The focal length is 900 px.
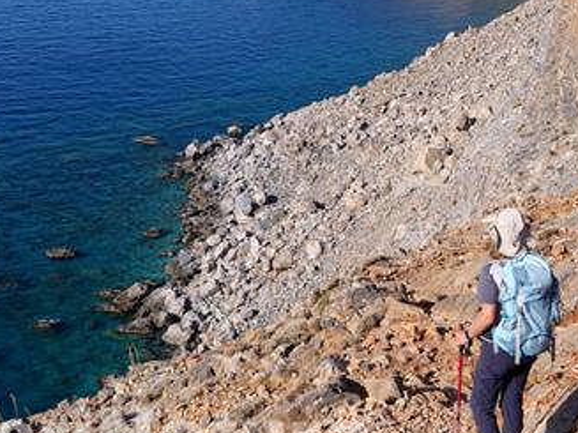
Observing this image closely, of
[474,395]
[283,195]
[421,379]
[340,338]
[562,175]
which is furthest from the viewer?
[283,195]

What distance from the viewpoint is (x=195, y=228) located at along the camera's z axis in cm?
3596

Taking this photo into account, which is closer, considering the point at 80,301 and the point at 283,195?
the point at 80,301

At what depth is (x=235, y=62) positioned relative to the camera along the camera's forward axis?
2369 inches

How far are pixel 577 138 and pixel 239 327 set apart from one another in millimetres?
11802

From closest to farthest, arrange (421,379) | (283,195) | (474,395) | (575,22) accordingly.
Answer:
1. (474,395)
2. (421,379)
3. (575,22)
4. (283,195)

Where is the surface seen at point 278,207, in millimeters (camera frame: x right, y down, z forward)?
(-418, -364, 35802)

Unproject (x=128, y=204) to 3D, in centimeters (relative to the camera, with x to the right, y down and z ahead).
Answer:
(-689, -55, 3861)

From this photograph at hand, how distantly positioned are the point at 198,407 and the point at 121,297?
56.7ft

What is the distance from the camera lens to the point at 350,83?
55252 mm

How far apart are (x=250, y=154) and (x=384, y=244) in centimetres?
1593

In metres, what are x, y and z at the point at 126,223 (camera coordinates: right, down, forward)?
(-6.61, 0.27, 36.68)

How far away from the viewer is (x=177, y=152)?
44107 mm

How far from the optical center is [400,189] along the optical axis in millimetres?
31796

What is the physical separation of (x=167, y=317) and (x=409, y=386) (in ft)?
62.6

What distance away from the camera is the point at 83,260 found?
33.6m

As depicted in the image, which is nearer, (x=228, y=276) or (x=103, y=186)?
(x=228, y=276)

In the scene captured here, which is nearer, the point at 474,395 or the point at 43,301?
the point at 474,395

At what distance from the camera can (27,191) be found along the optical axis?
39228 millimetres

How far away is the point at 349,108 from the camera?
43.0 metres

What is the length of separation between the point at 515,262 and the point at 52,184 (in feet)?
114

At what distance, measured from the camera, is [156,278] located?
3260cm

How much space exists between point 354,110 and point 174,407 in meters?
29.6
